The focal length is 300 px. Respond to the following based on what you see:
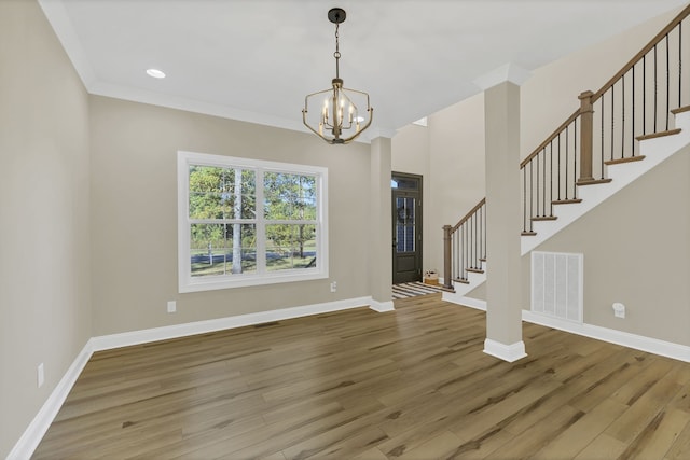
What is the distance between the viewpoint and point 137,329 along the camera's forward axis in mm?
3396

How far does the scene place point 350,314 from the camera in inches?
179

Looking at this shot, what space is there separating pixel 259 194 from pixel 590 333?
4385 mm

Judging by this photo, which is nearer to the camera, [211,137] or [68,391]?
[68,391]

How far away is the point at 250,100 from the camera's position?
3660 mm

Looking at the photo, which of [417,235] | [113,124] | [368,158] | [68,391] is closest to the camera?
[68,391]

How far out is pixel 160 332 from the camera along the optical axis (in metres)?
3.52

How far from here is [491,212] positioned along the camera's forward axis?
3.11 m

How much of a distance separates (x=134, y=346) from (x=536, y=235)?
503cm

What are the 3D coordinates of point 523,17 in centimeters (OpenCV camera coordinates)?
(132, -157, 225)

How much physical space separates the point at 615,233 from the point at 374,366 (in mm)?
2968

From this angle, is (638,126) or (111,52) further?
(638,126)

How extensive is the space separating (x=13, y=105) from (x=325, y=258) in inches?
138

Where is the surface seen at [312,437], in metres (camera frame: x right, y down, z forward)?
(-0.20, 1.28, 1.87)

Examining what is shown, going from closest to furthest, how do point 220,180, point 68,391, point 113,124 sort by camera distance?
1. point 68,391
2. point 113,124
3. point 220,180

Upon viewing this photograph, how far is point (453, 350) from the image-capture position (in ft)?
10.5

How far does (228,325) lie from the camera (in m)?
3.91

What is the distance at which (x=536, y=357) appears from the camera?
2.99 metres

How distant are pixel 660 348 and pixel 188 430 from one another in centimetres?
422

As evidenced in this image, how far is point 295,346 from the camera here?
131 inches

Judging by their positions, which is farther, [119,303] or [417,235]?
[417,235]

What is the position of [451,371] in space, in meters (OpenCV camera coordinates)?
(0.95, 1.27, 2.72)

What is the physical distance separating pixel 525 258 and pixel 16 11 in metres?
5.24
